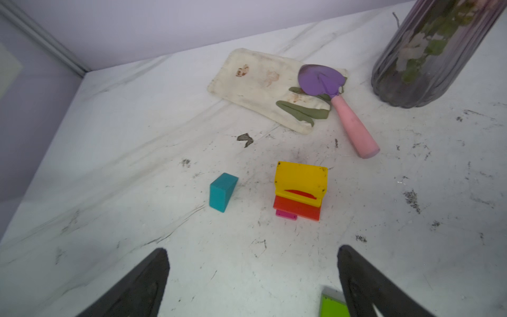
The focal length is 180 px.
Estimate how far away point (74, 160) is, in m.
0.41
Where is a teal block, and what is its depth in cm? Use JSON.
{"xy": [222, 186], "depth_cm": 27.7}
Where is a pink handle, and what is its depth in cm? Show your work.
Position in the image: (363, 142)
Edge pixels: (334, 97), (372, 156)
Apparent span = √((372 - 334)² + (156 - 97)²) = 70 px
Real span ≈ 10.2 cm
Distance from the camera = focal length × real span / apparent span = 180 × 10.2 / 70 = 26.2 cm
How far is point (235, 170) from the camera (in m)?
0.31
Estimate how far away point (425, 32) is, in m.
0.21
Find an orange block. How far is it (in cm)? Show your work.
Position in the image: (286, 205)
Edge pixels: (274, 202), (319, 214)
Apparent span = √((319 - 274)² + (214 - 202)²) = 47 px
Real span ≈ 5.9 cm
Distance from the camera = focal length × real span / apparent span = 180 × 5.9 / 47 = 22.6 cm
